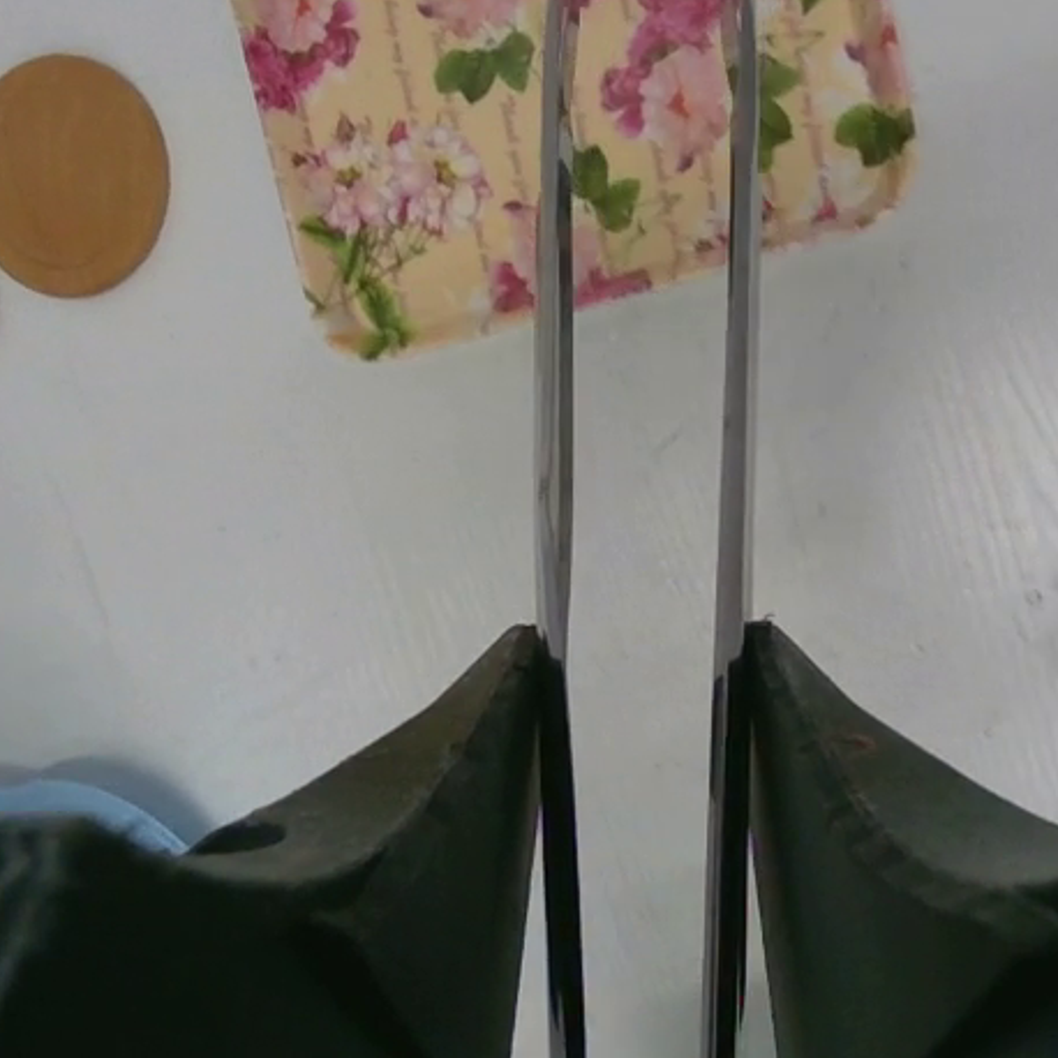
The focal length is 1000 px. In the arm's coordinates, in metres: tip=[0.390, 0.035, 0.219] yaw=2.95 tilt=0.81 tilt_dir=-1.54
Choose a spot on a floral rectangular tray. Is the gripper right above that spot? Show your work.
Floral rectangular tray: pixel (389, 42)
Where the gripper would land: (780, 524)
Offset right in the image ≈ -0.137 m
Offset up in the image ≈ 0.168 m
Image right, in the arm's axes = (cos(yaw), sin(yaw)) = (cos(2.95), sin(2.95)) = (-0.982, 0.190)
Image up, in the arm's axes = (-sin(yaw), cos(yaw)) = (-0.190, -0.982)
Move = offset right · image right + offset up · image up = -0.137 · (-0.982, 0.190) + 0.168 · (-0.190, -0.982) = (0.103, -0.191) m
New position = tip + move = (0.390, 0.035) + (0.103, -0.191) = (0.493, -0.156) m
Distance to move = √(0.103² + (-0.191)²) = 0.217 m
Lined up (within 0.02 m)? 0.217 ≥ 0.02, so no
